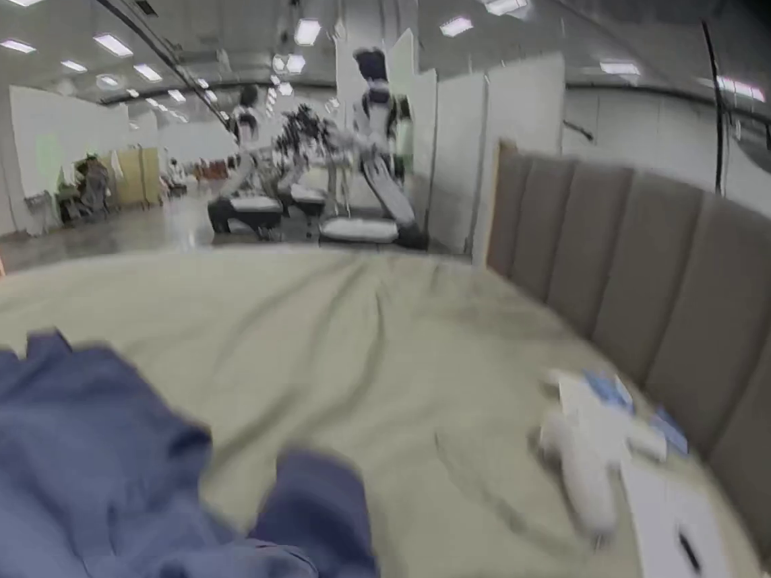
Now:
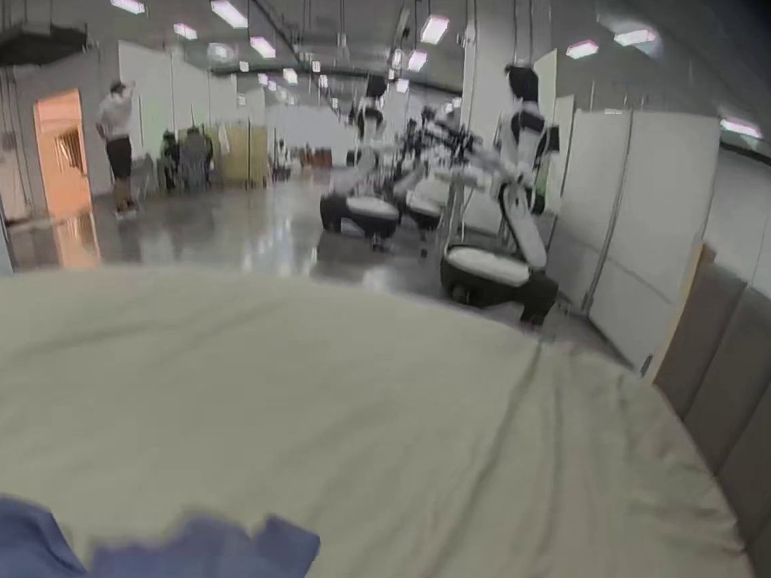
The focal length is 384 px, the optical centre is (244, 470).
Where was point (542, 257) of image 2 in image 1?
[408, 212]
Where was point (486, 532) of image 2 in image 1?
[259, 332]
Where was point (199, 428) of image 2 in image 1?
[69, 327]
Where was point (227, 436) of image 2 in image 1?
[87, 326]
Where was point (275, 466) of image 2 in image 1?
[115, 330]
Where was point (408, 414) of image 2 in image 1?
[214, 296]
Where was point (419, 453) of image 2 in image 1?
[216, 309]
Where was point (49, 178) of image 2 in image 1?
out of view
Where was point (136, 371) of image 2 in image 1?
[32, 316]
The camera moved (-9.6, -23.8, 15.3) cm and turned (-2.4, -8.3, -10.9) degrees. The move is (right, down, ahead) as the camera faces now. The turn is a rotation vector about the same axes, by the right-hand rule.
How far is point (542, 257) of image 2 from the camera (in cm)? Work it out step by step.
Match in image 1: (408, 212)
Lens distortion: too large to triangulate
Depth by eye ≈ 153.8 cm
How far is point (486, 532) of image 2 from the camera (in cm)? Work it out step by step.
Match in image 1: (259, 332)
Lens distortion: too large to triangulate
Depth by eye ≈ 29.7 cm
